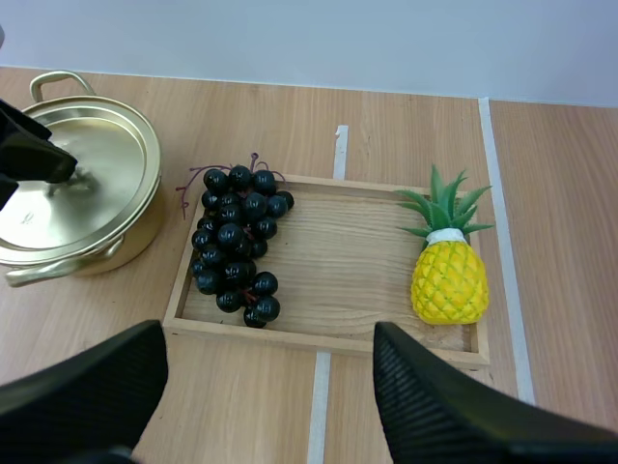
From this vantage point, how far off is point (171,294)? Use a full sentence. Point (171,294) sits 34.1 cm from the camera.
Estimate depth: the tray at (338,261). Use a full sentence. From the lens, the tray at (338,261) is about 34.5 cm away.
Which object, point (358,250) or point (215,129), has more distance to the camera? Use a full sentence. Between point (358,250) and point (215,129), the one lying at greater depth is point (215,129).
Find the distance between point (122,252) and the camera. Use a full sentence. The camera is separated from point (122,252) by 32.7 cm.
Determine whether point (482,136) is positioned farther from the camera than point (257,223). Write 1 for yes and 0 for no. 1
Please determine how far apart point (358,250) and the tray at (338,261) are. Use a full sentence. A string stretched from point (358,250) to the tray at (338,261) would measure 2.2 cm.
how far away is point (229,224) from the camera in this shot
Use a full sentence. The camera is separated from point (229,224) by 30.1 cm.
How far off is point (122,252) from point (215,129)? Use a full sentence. distance from point (215,129) to point (122,252) is roughly 18.1 cm
